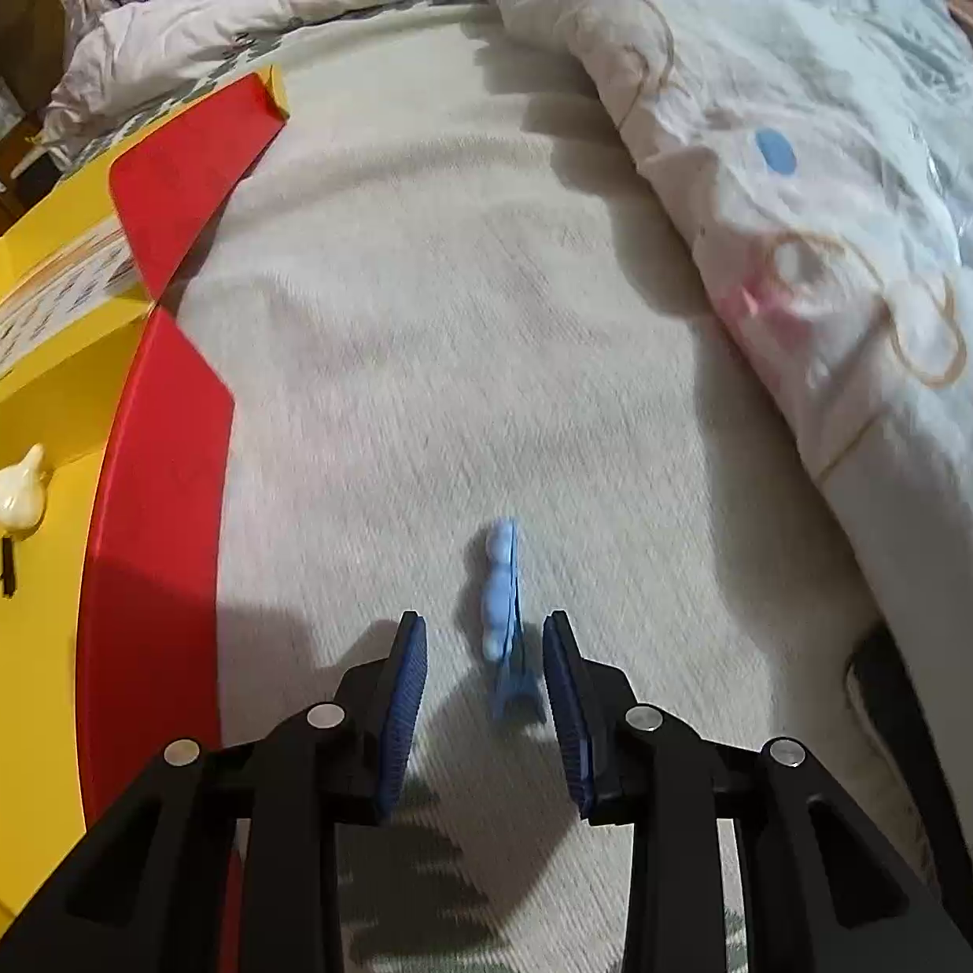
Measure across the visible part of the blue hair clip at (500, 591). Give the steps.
Actual size ≈ 4.6 cm
Opposite edges: (491, 528), (516, 697)
Size in the image = √((516 − 491)² + (697 − 528)²) = 171 px
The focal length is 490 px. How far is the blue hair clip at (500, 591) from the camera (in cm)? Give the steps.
Depth = focal length × actual size / size in the image = 490 × 4.6 / 171 = 13.2 cm
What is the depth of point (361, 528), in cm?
14.1
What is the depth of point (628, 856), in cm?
10.3
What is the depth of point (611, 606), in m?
0.128
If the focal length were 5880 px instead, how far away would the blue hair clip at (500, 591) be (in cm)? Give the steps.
Depth = focal length × actual size / size in the image = 5880 × 4.6 / 171 = 158.2 cm
